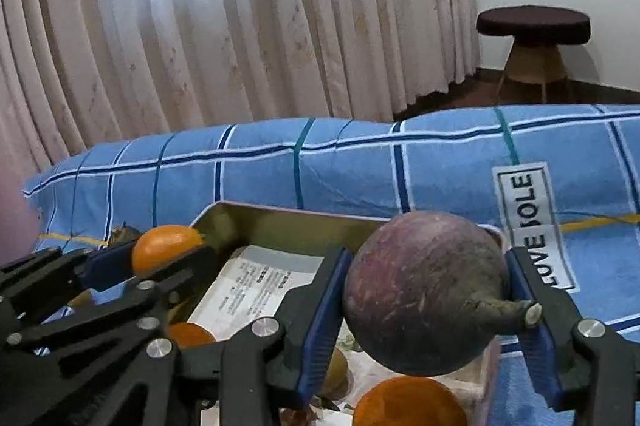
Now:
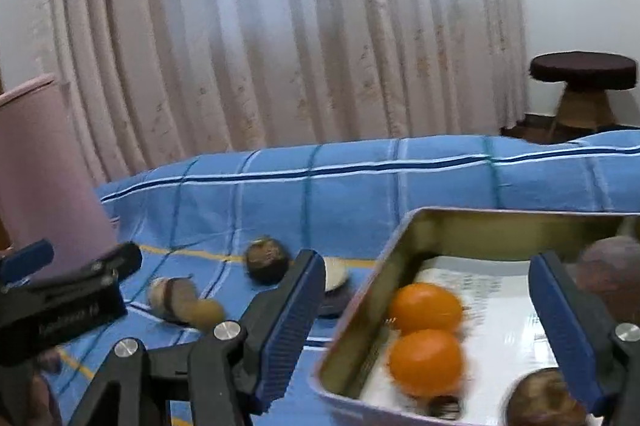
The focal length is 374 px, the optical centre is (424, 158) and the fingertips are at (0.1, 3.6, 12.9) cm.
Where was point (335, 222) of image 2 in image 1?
[174, 210]
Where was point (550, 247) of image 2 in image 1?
[337, 245]
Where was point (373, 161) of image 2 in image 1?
[205, 150]
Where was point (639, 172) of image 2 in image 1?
[461, 162]
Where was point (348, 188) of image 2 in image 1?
[184, 177]
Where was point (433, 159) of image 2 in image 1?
[248, 148]
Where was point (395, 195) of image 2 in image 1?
[217, 185]
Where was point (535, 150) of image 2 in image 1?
[348, 135]
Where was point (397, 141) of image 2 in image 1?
[229, 128]
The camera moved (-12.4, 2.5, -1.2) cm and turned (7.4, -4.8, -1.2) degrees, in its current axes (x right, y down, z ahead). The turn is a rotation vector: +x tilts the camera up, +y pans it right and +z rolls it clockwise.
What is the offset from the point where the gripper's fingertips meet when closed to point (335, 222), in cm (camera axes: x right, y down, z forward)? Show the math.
Same point in image 1: (174, 210)
Lens distortion: too large to triangulate
Estimated depth ≈ 29.1 cm
Right of the camera ≈ -7.2 cm
Down from the camera ≈ 5.1 cm
Offset = (right, down, depth) - fingertips = (-7.2, 5.1, 29.1) - (0.1, 3.6, 12.9) = (-7.3, 1.5, 16.2) cm
Between the fingers? no
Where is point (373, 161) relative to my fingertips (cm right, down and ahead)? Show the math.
Same point in image 1: (205, 150)
Lens distortion: too large to triangulate
Estimated depth ≈ 31.1 cm
Right of the camera = (x - centre x) × depth / focal length = (373 - 424) × 31.1 / 374 = -4.2 cm
Down from the camera = (y - centre y) × depth / focal length = (161 - 158) × 31.1 / 374 = 0.2 cm
Offset = (right, down, depth) - fingertips = (-4.2, 0.2, 31.1) - (0.1, 3.6, 12.9) = (-4.3, -3.4, 18.2) cm
Between the fingers? no
